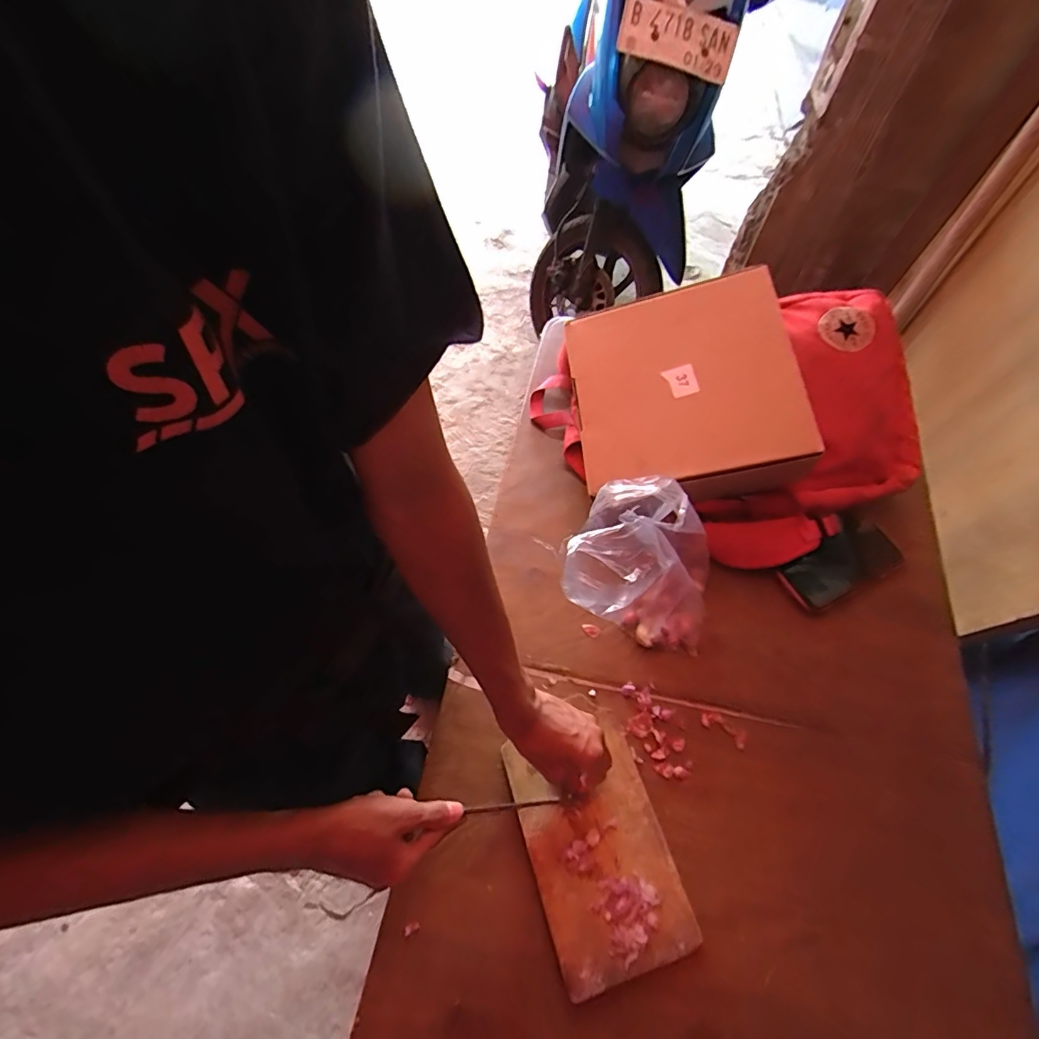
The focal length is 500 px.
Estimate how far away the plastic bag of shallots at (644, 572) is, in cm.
55.0
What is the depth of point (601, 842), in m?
0.500
